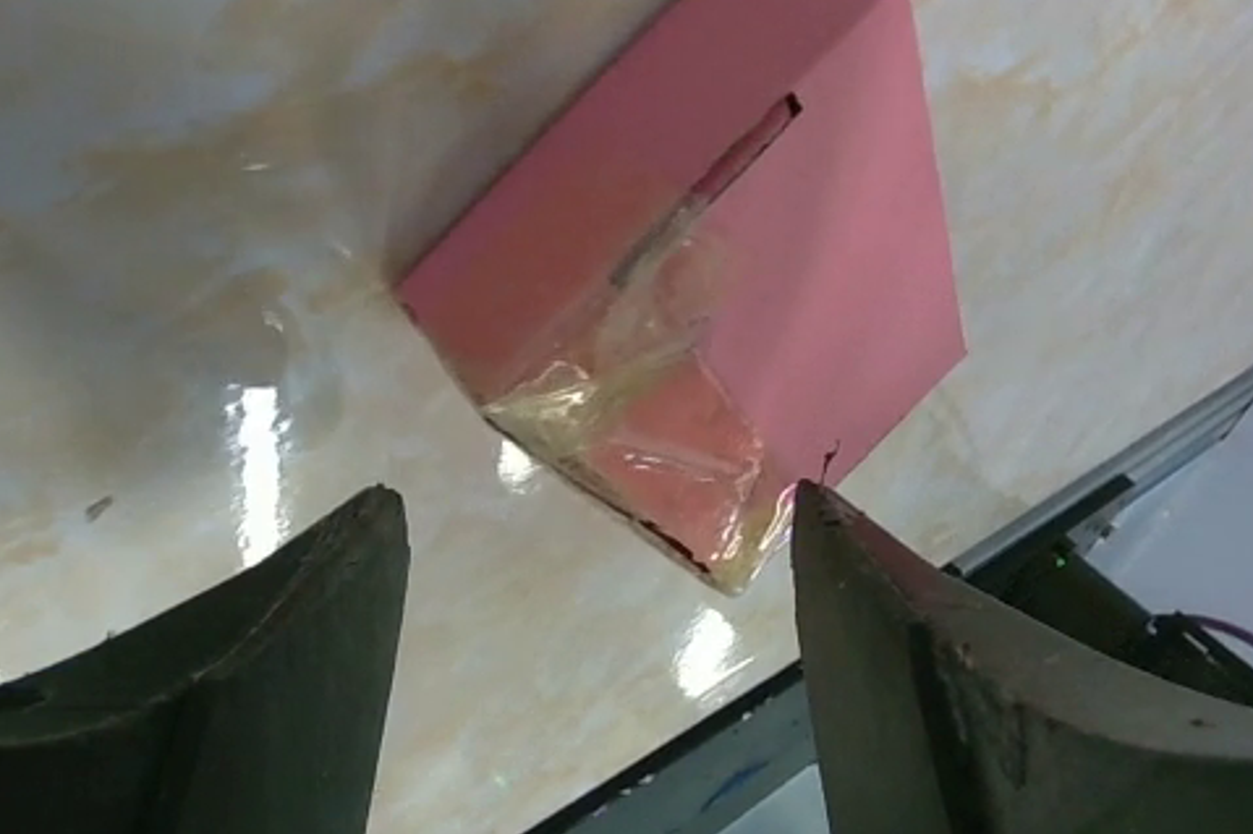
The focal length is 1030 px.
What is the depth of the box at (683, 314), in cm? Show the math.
True span ≈ 8.0 cm
Opposite edges: (540, 460), (922, 73)
Span in pixels = sqrt((922 - 540)^2 + (460 - 73)^2) = 544 px
Distance = focal length * true span / span in pixels = 1030 * 8.0 / 544 = 15.1 cm
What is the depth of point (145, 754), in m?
0.064
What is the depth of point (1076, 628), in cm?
52.3
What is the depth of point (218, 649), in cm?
8.6
